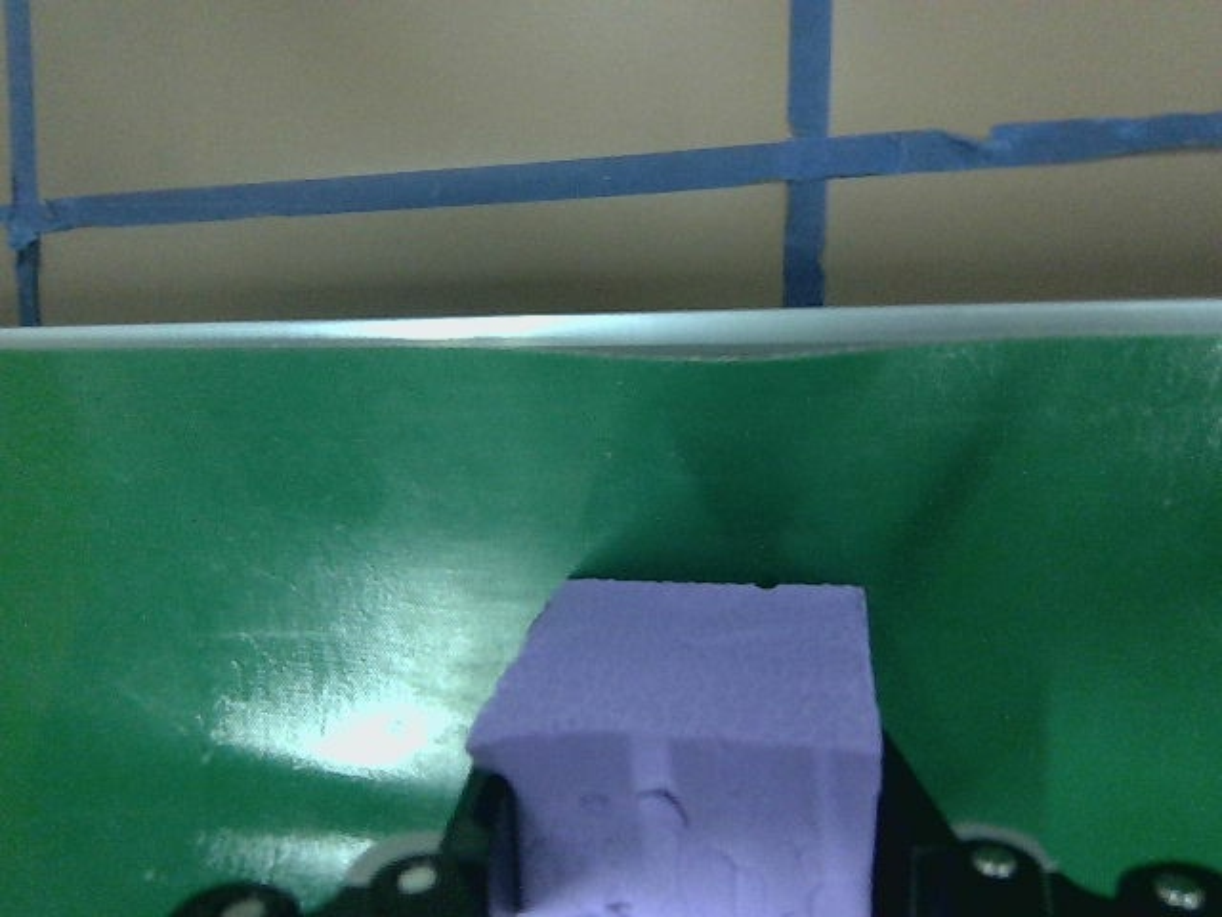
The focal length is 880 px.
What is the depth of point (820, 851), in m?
0.129
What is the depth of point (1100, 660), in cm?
16.3
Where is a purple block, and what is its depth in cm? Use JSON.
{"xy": [697, 726], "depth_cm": 13.3}
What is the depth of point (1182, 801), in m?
0.163
